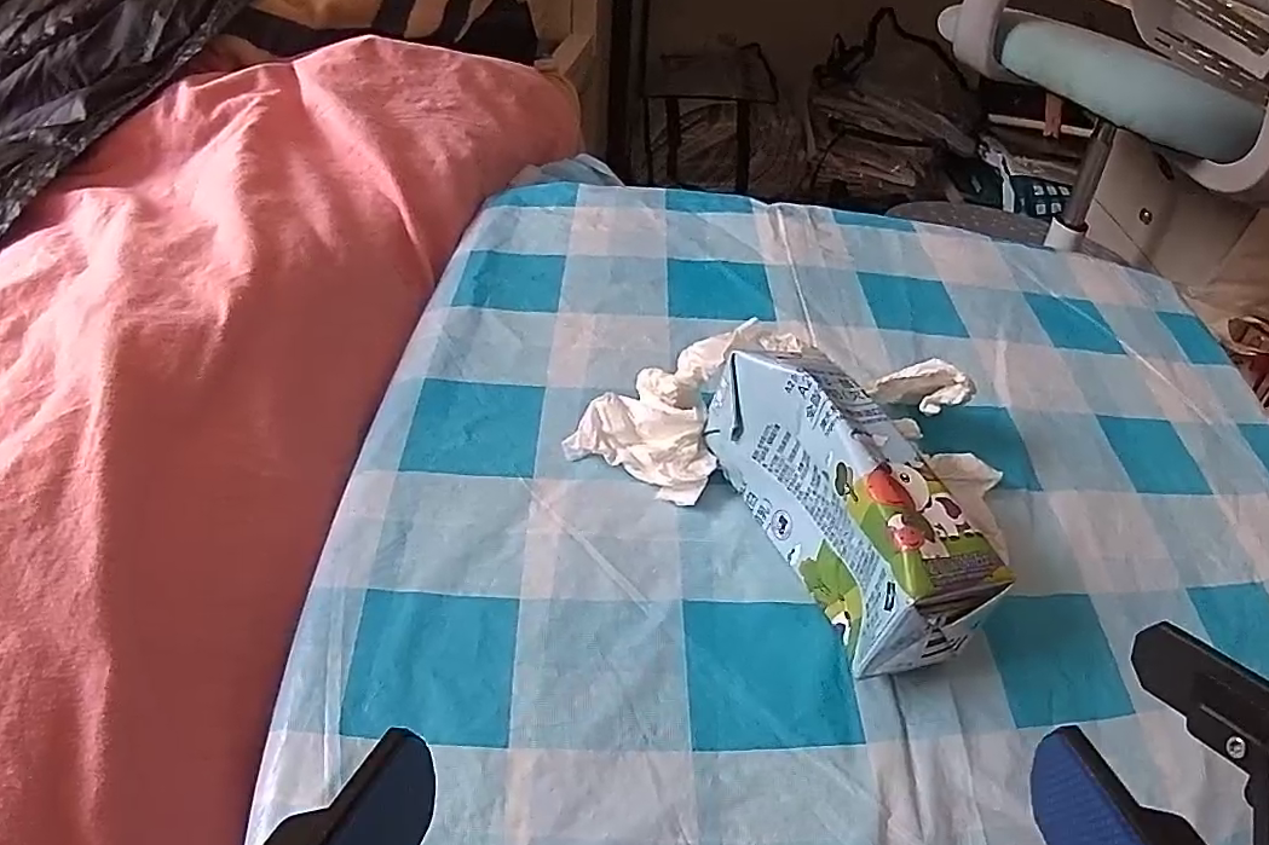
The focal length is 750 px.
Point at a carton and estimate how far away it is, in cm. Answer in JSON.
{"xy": [861, 516], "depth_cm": 22.9}
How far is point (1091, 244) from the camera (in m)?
1.054
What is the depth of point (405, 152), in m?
0.401
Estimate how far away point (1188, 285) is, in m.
0.890
